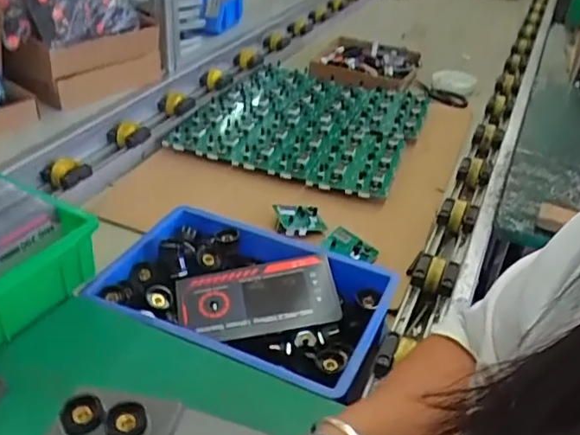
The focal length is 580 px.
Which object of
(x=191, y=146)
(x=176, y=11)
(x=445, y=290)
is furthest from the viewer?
(x=176, y=11)

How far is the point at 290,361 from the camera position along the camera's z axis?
2.081 feet

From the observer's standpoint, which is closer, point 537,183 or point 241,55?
point 537,183

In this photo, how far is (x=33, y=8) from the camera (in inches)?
33.39

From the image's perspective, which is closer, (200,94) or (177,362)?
(177,362)

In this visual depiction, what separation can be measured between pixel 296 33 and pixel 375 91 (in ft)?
1.502

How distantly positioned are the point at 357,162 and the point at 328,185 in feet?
0.300

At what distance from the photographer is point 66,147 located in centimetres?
91.3

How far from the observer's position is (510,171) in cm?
90.0

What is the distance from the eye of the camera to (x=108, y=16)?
933mm

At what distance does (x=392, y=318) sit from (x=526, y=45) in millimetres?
1124

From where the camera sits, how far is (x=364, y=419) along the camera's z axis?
0.382 metres

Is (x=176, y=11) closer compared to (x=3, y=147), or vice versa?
(x=3, y=147)

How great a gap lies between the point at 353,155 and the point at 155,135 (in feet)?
1.141

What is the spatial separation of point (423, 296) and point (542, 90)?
2.404 ft

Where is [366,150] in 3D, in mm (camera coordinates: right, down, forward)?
(135, -120, 1039)

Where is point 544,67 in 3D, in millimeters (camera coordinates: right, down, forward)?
(589, -349, 1354)

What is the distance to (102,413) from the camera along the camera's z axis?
44.5 cm

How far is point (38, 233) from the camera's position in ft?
1.912

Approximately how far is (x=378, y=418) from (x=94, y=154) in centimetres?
72.0

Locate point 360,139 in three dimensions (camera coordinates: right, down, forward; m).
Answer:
(0.128, -0.142, 1.067)

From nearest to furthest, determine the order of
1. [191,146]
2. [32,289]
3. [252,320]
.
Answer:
1. [32,289]
2. [252,320]
3. [191,146]

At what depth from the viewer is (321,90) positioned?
1.269 m
